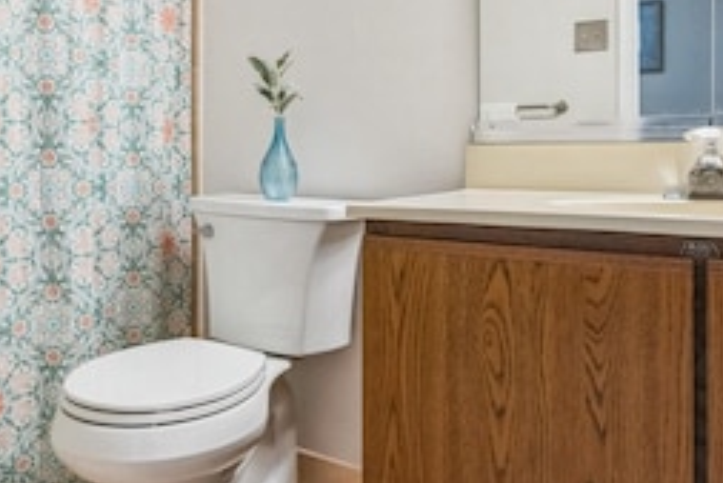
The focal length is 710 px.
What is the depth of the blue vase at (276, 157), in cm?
176.1
